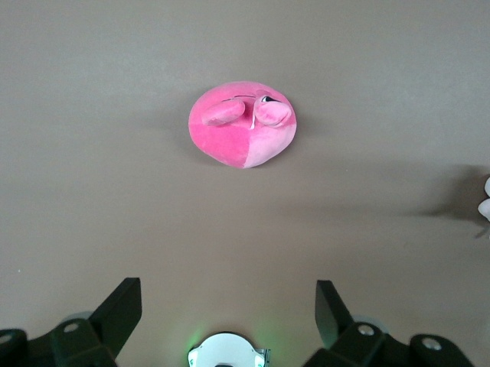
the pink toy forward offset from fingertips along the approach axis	29.4 centimeters
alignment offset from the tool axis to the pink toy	right by 0.3 centimeters, up by 13.4 centimeters
